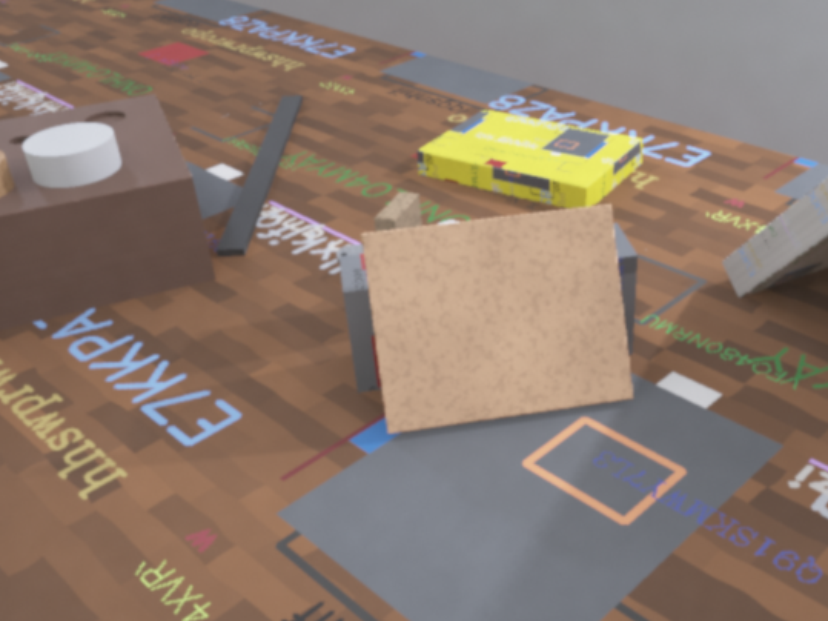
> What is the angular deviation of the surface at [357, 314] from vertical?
0°
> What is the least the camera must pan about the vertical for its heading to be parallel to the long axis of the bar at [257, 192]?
5°
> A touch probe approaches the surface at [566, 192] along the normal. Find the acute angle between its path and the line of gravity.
90°
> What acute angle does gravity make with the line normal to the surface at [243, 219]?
0°
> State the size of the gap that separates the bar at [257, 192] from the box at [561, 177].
9.4 cm
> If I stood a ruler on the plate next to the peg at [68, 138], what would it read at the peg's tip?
1.7 cm
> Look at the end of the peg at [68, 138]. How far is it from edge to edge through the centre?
4.3 cm
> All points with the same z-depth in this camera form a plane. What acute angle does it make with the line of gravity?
32°
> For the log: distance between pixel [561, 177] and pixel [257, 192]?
18.8 cm
